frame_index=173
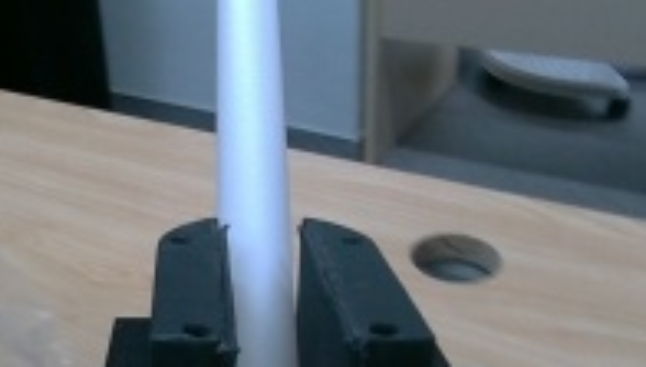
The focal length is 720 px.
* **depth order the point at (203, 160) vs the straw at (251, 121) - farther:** point at (203, 160)
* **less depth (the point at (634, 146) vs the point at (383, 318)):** point at (383, 318)
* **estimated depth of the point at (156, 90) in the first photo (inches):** 76.8
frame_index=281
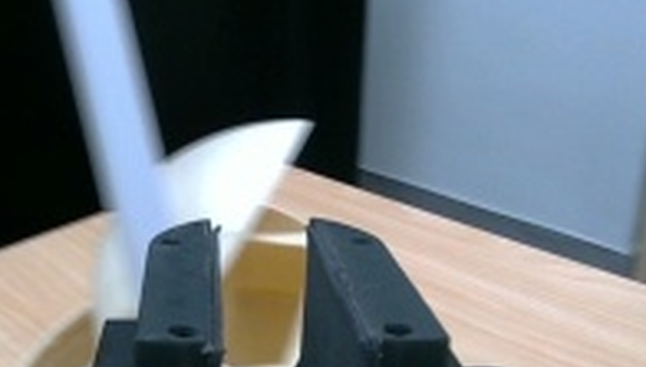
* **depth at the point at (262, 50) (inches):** 66.5
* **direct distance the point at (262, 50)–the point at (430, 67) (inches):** 17.6
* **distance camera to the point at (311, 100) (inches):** 73.3
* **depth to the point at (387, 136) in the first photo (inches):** 71.8
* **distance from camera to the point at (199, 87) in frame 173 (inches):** 74.0
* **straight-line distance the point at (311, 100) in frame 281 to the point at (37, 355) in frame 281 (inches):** 64.7
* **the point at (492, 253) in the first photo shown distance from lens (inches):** 16.7
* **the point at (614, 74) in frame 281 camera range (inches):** 62.4
